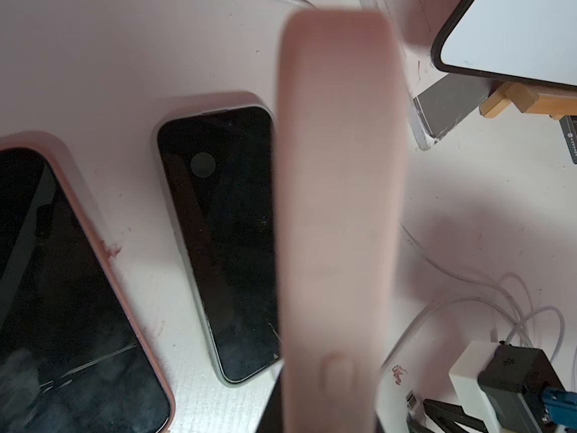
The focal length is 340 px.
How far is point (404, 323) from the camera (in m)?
0.28
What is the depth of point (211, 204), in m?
0.19
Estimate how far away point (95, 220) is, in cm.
17.1
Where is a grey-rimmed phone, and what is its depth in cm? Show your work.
Pixel: (225, 241)
Endpoints: (210, 111), (256, 375)
Size in pixels = √((256 - 210)² + (375 - 111)²) = 268 px
True size ≈ 14.8 cm
Distance from the camera = focal length × true size / size in pixels = 340 × 14.8 / 268 = 18.8 cm
